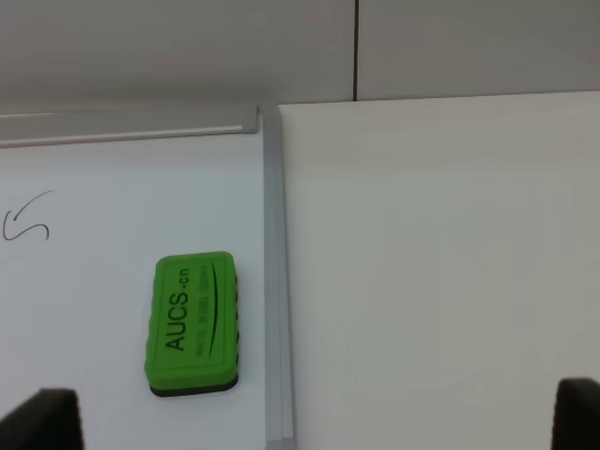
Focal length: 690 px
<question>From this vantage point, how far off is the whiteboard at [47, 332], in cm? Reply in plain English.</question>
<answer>Looking through the camera, the whiteboard at [47, 332] is about 48.4 cm away.</answer>
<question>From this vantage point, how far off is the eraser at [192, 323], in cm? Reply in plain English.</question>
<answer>Looking through the camera, the eraser at [192, 323] is about 45.2 cm away.</answer>
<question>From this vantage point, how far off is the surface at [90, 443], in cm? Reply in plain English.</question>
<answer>Looking through the camera, the surface at [90, 443] is about 41.8 cm away.</answer>
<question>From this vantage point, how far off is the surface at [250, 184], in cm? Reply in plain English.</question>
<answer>Looking through the camera, the surface at [250, 184] is about 59.2 cm away.</answer>
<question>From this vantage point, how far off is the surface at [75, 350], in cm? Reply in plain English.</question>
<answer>Looking through the camera, the surface at [75, 350] is about 47.1 cm away.</answer>
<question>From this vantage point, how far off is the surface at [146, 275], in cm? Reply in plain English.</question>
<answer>Looking through the camera, the surface at [146, 275] is about 51.8 cm away.</answer>
